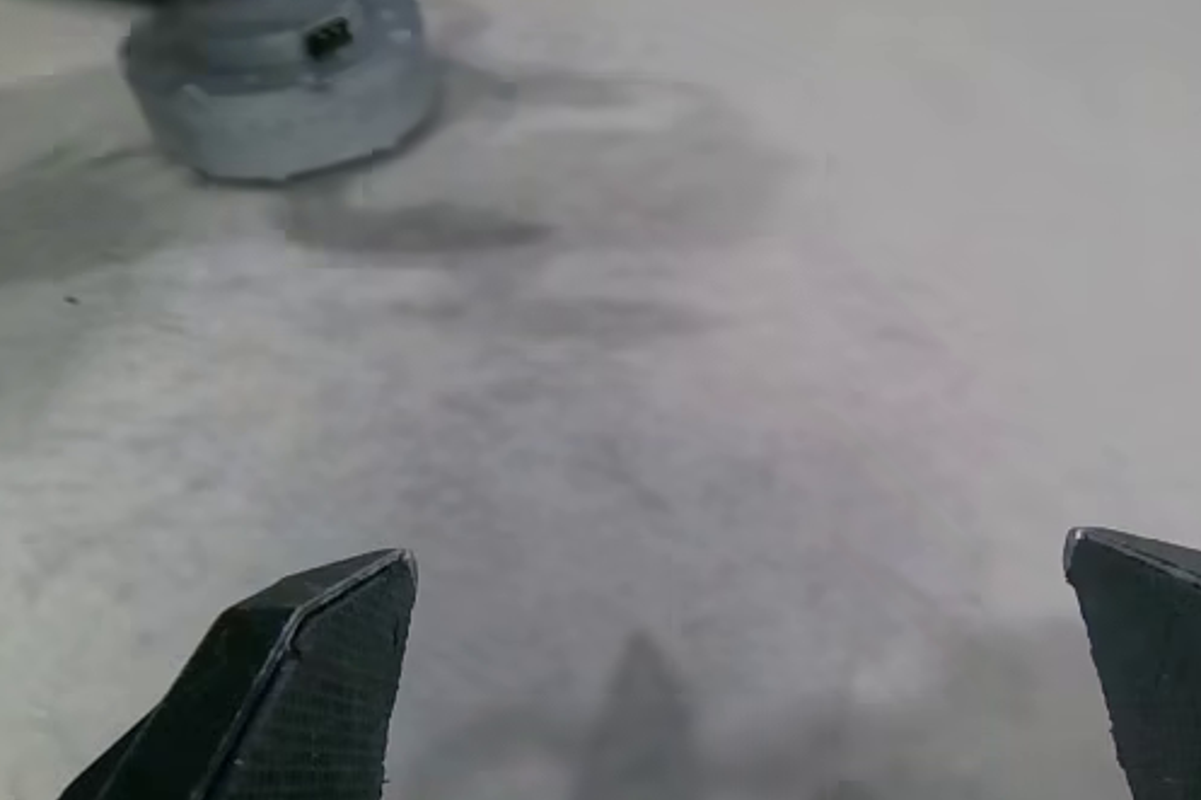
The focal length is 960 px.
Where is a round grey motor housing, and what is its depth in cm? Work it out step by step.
Position in the image: (271, 78)
Edge pixels: (143, 115), (424, 36)
Span in pixels = √((424 - 143)² + (115 - 36)²) = 292 px
Physical span ≈ 8.5 cm
Depth = focal length · physical span / span in pixels = 960 · 8.5 / 292 = 27.9 cm
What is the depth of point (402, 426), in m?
0.210
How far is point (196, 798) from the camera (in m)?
0.061
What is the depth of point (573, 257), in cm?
25.4
